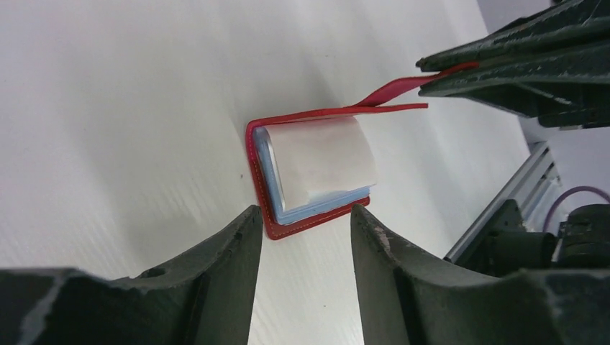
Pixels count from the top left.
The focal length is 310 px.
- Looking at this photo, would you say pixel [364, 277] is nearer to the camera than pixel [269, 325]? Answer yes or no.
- yes
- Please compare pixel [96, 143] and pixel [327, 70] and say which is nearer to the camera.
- pixel [96, 143]
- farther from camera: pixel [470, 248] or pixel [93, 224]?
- pixel [470, 248]
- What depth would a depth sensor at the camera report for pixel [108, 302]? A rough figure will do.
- roughly 4 cm
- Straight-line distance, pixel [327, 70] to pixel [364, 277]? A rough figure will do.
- roughly 21 cm
